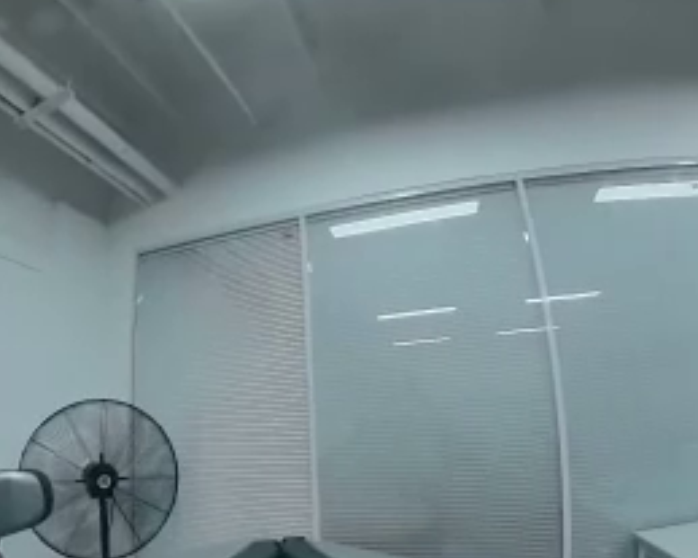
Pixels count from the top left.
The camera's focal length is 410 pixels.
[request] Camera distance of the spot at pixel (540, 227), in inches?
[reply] 73.6 inches from the camera.
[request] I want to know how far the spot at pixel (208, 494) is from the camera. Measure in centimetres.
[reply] 173.3 centimetres from the camera.
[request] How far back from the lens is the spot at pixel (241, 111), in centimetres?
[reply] It's 241.9 centimetres away.
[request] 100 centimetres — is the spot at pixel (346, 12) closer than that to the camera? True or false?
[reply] False
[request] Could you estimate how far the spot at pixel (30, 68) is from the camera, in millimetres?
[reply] 1317 millimetres or so.
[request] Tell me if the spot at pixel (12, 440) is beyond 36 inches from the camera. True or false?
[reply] True
